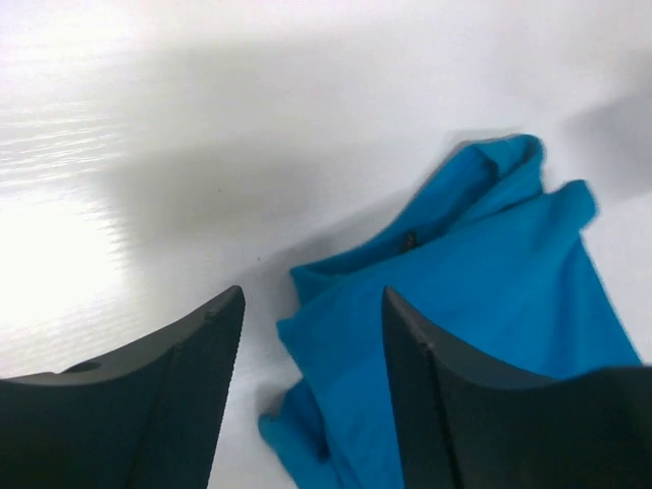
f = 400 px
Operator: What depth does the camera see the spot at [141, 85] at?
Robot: 16.6 cm
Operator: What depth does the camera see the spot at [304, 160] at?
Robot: 19.7 cm
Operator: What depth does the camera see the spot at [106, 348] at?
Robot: 17.9 cm
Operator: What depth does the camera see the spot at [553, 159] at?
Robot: 25.6 cm
